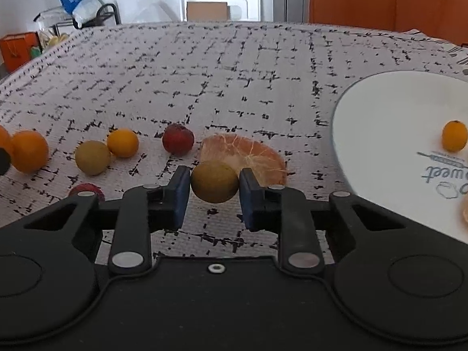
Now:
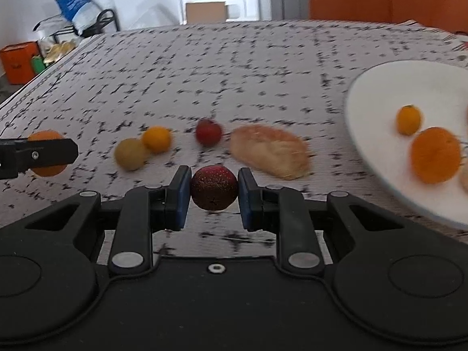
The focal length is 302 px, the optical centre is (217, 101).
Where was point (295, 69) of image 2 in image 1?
[285, 75]
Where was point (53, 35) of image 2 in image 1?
[53, 27]
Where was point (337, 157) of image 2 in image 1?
[320, 178]
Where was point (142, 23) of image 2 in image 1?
[142, 19]
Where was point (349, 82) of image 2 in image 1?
[341, 91]
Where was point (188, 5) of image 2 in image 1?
[189, 4]
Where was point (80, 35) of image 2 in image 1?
[79, 28]
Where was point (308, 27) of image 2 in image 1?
[304, 31]
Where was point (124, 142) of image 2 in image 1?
[87, 144]
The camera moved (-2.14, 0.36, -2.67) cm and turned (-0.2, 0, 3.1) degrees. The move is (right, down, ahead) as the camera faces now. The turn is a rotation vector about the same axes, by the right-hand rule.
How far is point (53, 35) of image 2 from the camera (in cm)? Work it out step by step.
Same point in image 1: (53, 27)
Lens distortion: too large to triangulate
Depth ~ 192.8 cm
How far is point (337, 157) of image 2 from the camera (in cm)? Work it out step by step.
Same point in image 1: (320, 178)
Lens distortion: too large to triangulate
Depth ~ 22.4 cm
